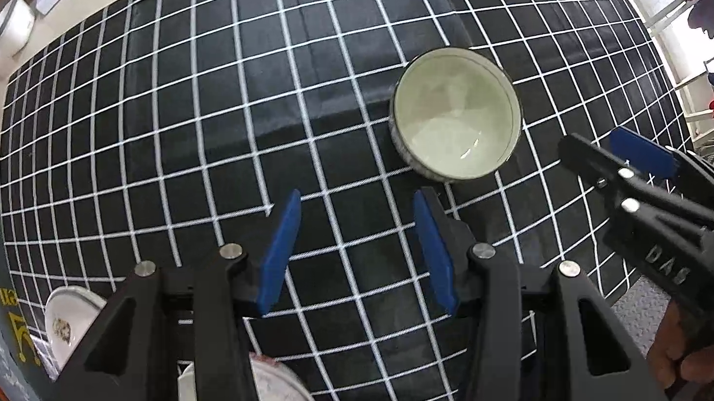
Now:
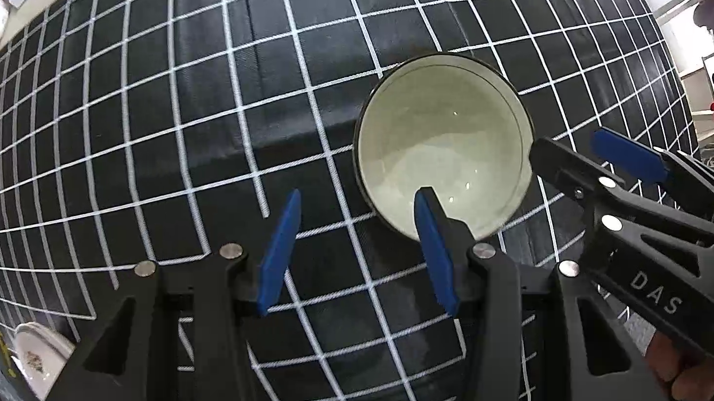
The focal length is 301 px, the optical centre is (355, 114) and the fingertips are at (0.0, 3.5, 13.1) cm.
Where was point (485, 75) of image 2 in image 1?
[484, 64]
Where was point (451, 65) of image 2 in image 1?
[458, 55]
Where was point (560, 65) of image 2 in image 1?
[549, 61]
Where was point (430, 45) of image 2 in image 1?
[442, 44]
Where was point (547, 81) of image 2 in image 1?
[537, 74]
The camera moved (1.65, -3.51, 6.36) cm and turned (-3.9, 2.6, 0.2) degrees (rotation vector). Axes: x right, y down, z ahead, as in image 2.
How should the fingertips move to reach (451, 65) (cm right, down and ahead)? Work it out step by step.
In image 1: (458, 55)
Lens distortion: too large to triangulate
Depth ~ 16.4 cm
Right of the camera ~ 5.5 cm
Down from the camera ~ -2.8 cm
Offset = (right, down, depth) - fingertips = (5.5, -2.8, 16.4) - (0.0, 3.5, 13.1) = (5.5, -6.3, 3.3) cm
Would closing now pinch that exact spot? no
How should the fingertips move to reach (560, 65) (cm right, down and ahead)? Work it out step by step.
In image 1: (549, 61)
Lens distortion: noticeable, but triangulation still works here
Without the rotation = (549, 61) rotated by (3.9, -2.6, -0.2) degrees = (533, 41)
Disparity in x = 533 - 560 = -27 px
Pixels from centre = 533 - 355 = 178 px
Depth = (focal length * move right - pixels from centre * move ahead) / disparity = (301 * 1.65 - 178 * 6.36) / (-27) = (496.65 - 1132.08) / (-27) = -635.43 / (-27) = 23.5 cm
Right of the camera ~ 19.5 cm
Down from the camera ~ -4.6 cm
Offset = (right, down, depth) - fingertips = (19.5, -4.6, 23.5) - (0.0, 3.5, 13.1) = (19.5, -8.1, 10.4) cm
Would closing now pinch that exact spot? no
